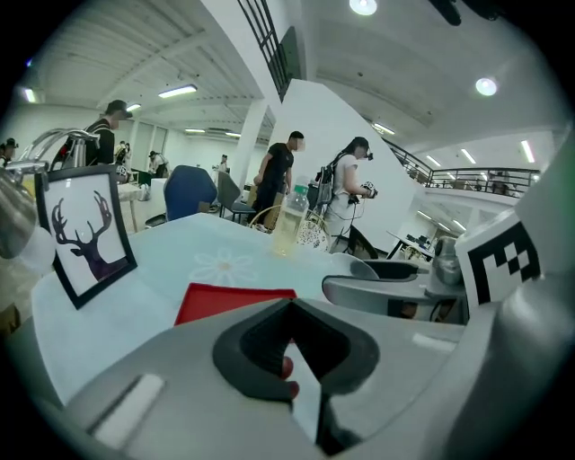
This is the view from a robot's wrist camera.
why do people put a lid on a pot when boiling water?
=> it keeps the heat in so the water boils faster.
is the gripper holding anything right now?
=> doesn't look like it
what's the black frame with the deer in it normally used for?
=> it's used for displaying a picture.
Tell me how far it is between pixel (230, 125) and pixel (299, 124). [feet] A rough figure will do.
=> ~9ft
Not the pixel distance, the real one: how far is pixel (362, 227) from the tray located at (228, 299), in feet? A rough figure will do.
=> ~11ft
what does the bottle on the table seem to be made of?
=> clear plastic
